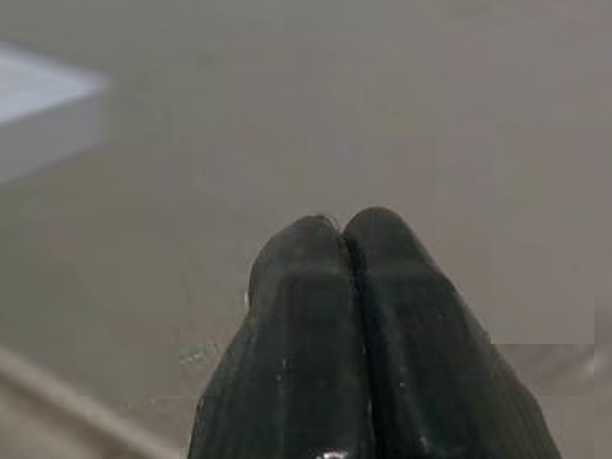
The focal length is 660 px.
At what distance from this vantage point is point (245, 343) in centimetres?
6.9

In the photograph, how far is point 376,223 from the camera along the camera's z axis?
92 mm

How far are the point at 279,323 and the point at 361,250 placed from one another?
2.0 cm

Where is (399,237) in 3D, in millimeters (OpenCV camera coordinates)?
(12, 1, 87)

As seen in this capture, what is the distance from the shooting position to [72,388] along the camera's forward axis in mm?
1036

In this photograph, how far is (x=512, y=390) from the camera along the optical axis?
2.62 inches

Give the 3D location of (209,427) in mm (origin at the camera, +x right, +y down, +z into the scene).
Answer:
(-9, 18, 62)

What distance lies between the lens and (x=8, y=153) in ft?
1.354

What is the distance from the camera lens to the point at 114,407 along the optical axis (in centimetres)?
100.9

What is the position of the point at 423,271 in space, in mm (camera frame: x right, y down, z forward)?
(14, 5, 78)

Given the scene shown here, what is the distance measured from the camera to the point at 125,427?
0.992 m

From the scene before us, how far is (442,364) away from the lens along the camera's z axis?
0.065 meters

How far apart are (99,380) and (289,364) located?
1.005 metres

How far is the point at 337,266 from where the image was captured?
0.256ft
